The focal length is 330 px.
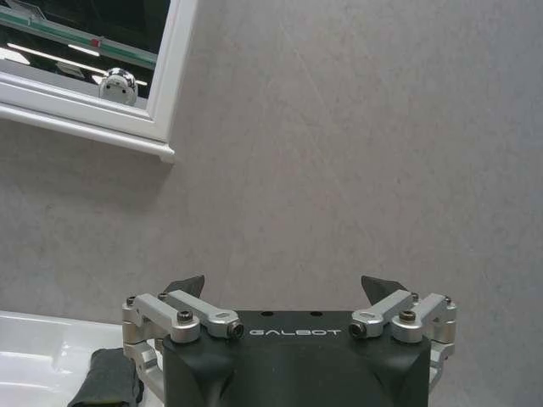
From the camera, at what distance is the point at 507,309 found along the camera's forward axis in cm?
82.9

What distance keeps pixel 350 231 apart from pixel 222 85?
42.3 cm

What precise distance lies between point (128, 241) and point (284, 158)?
0.367m

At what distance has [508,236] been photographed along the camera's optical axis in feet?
2.675

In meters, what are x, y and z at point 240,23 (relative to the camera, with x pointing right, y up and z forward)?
(-0.053, 0.375, 0.685)

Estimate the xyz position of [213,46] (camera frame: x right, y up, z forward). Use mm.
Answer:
(-108, 324, 678)

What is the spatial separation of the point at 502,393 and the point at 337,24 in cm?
100.3

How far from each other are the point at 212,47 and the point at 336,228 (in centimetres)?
46.6

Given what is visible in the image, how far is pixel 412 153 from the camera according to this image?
764 millimetres

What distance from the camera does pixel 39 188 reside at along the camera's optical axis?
643 mm

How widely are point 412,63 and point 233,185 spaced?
0.491 m

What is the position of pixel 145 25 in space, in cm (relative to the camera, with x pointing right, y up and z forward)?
(-21.8, 32.6, 59.9)

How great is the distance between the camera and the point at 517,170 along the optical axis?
0.808 m

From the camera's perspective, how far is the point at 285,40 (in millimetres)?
699

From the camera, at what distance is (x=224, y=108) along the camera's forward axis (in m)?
0.688

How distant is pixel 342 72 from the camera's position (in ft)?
2.374

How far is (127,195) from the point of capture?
67.0 cm

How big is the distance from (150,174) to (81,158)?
0.443 feet
